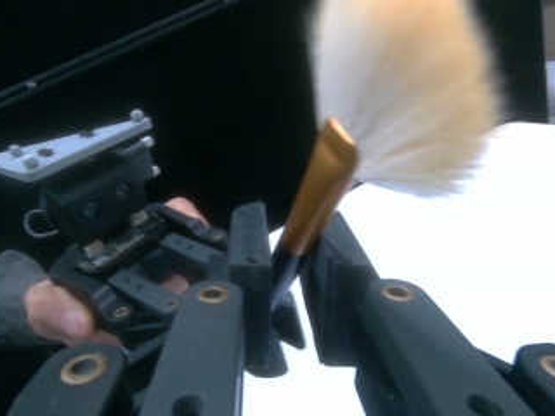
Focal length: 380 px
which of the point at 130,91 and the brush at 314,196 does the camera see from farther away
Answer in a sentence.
Of the point at 130,91 and the brush at 314,196, the one sitting further away is the point at 130,91.

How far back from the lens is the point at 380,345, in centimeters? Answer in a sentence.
The point at 380,345 sits 6.3 centimeters from the camera.

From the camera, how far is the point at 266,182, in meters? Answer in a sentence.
The distance between the lens and the point at 266,182 is 1.015 meters.

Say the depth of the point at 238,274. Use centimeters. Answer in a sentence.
In this image, the depth of the point at 238,274 is roughly 7.4 centimeters.

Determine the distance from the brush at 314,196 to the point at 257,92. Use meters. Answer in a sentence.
The straight-line distance between the brush at 314,196 and the point at 257,92 is 0.927 meters.

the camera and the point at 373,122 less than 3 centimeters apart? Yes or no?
no

